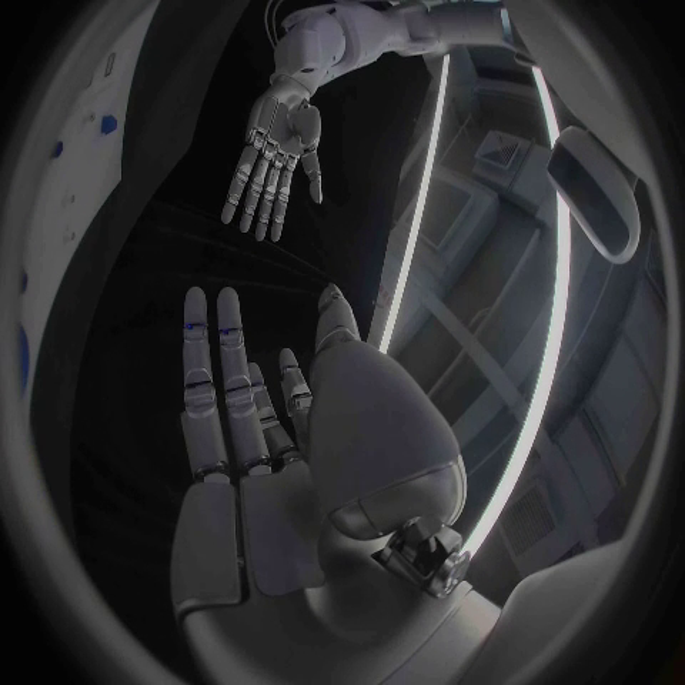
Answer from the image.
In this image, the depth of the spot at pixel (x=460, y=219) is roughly 182 cm.
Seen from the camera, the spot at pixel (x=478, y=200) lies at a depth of 165 cm.
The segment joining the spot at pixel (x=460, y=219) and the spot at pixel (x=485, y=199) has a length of 38 cm.
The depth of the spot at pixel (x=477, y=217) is 167 cm.
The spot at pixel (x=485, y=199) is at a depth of 158 cm.
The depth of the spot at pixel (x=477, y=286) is 168 cm.
